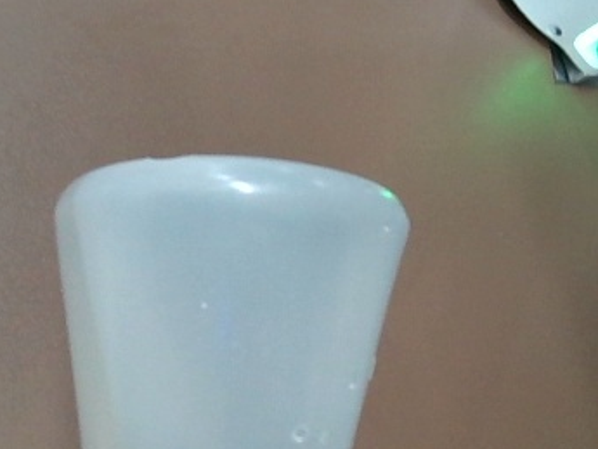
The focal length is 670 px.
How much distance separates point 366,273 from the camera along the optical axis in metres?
0.126

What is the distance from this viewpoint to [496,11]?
1.812ft

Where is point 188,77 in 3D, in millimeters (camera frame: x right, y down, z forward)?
(-65, -86, 394)

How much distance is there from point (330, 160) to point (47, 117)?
168 mm

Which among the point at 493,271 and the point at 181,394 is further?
the point at 493,271

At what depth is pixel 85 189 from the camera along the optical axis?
0.123 m

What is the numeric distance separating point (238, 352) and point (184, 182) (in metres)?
0.030

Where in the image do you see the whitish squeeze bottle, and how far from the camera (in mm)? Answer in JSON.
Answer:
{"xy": [233, 375], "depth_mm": 113}

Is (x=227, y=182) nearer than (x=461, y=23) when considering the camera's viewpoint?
Yes

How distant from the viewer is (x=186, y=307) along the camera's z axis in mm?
113

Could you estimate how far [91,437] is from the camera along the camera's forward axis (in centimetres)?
12.1

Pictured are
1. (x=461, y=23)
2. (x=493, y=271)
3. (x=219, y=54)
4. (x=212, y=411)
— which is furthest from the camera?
(x=461, y=23)

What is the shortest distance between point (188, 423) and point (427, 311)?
12.41 inches

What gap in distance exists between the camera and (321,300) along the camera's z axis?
0.389 ft

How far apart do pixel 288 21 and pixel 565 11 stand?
0.769 ft

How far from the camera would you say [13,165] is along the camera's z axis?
1.075 feet

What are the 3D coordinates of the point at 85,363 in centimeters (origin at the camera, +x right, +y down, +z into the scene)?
(-3.9, 2.6, 12.2)

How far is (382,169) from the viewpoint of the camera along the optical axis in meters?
0.437
